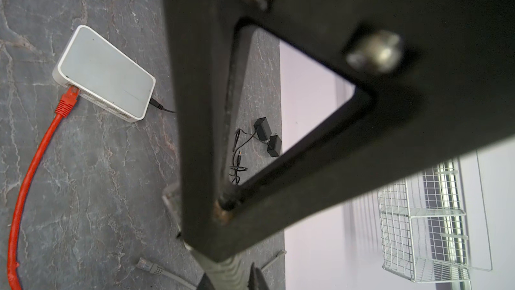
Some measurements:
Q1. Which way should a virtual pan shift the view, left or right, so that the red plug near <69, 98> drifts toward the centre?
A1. Left

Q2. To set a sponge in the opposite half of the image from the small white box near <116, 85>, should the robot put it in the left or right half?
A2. Right

